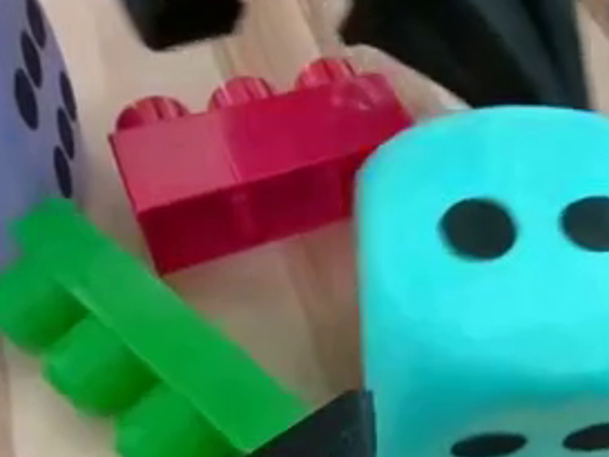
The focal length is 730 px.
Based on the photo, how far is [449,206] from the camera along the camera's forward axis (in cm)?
15.7

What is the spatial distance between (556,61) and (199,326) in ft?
0.398

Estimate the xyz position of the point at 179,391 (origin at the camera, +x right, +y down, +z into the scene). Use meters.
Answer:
(-0.031, 0.041, 0.191)

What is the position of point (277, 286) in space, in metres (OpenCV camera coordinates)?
(-0.008, 0.020, 0.250)

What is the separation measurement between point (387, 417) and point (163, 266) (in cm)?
12.3

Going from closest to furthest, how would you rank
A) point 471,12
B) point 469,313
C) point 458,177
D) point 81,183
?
point 469,313
point 458,177
point 471,12
point 81,183

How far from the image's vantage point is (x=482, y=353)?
13.4 centimetres

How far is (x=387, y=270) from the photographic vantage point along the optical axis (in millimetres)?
149

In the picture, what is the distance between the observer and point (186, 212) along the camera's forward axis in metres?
0.241

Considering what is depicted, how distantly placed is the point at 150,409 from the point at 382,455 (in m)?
0.066

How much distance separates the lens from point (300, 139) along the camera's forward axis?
250mm

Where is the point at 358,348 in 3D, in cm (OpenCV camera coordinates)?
(1.7, 3.8, 23.1)

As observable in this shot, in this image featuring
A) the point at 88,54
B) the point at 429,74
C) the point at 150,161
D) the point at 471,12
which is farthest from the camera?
the point at 88,54

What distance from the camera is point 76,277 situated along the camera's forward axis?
218 millimetres

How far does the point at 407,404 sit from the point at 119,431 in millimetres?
85

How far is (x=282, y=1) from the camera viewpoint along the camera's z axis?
14.12 inches

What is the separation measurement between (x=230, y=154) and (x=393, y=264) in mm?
110

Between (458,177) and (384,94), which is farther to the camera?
(384,94)

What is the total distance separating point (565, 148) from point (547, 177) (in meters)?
0.011

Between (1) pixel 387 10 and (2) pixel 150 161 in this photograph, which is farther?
(2) pixel 150 161

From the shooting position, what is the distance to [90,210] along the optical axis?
27.9cm

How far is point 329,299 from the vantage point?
0.245m

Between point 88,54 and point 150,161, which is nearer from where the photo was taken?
point 150,161
